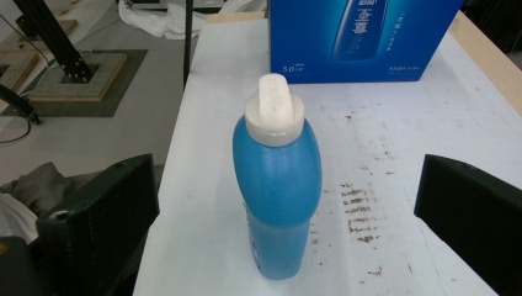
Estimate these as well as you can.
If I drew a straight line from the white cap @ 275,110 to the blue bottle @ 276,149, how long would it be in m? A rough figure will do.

about 0.02 m

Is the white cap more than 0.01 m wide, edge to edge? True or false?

true

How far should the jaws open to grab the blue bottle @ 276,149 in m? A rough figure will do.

about 0.05 m

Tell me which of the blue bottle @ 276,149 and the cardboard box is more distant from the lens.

the cardboard box

